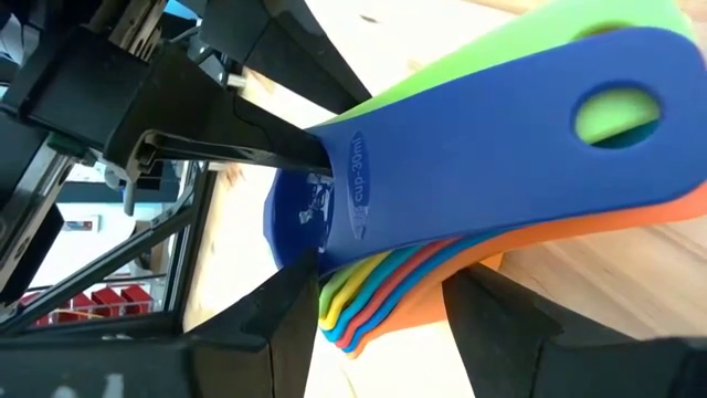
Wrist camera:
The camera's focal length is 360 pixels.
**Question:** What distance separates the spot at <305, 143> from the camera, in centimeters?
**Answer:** 11.6 centimeters.

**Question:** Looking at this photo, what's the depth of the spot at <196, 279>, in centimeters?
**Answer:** 52.0 centimeters.

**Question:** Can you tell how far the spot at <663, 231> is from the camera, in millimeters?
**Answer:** 101 millimeters.

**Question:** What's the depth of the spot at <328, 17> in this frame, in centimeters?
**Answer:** 26.6 centimeters.

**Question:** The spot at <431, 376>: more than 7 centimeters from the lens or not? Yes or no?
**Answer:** Yes.

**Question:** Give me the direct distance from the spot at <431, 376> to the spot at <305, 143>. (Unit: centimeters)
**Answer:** 12.2 centimeters.

